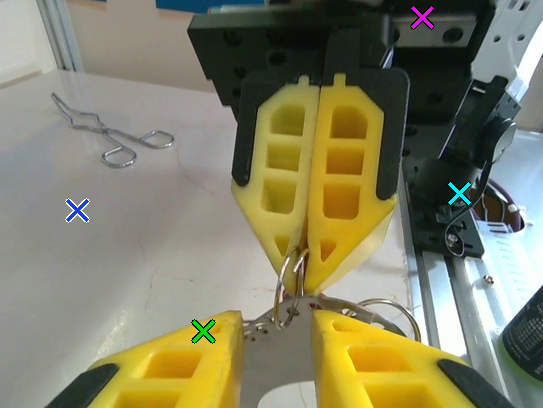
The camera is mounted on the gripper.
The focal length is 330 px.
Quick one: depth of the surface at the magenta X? 0.107 m
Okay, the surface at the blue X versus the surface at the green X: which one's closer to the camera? The surface at the green X
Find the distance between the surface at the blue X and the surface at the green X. 0.341 m
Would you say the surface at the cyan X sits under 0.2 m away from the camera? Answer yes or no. No
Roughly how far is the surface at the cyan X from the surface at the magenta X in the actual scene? 0.316 m
